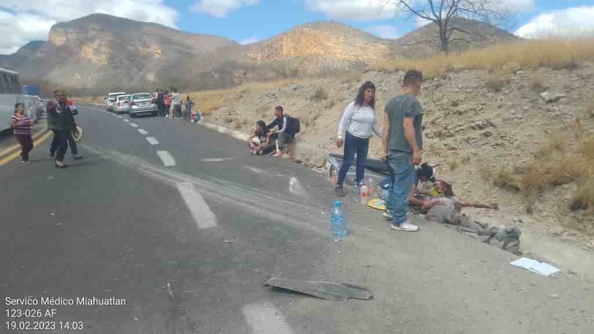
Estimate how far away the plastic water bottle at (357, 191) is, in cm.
690.2
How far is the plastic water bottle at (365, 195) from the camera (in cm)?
637.7
